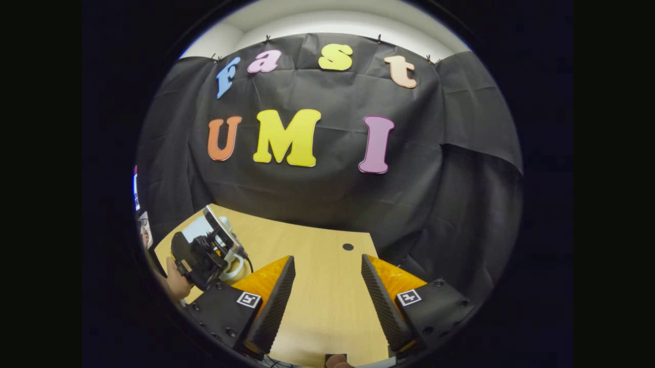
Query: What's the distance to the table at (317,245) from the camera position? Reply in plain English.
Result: Seen from the camera, the table at (317,245) lies at a depth of 71.3 cm.
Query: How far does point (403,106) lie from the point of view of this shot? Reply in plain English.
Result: The camera depth at point (403,106) is 68.3 cm.
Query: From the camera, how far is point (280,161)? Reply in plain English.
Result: The range from the camera to point (280,161) is 77.1 cm.
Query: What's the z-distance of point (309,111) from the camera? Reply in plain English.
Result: Point (309,111) sits 69.6 cm from the camera.
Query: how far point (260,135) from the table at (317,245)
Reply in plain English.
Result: In the real scene, point (260,135) and the table at (317,245) are separated by 68.9 cm, point to point.
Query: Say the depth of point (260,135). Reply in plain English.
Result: The depth of point (260,135) is 74.6 cm.
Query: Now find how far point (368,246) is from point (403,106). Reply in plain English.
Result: Measured in 3D, the distance from point (403,106) to point (368,246) is 85.2 cm.
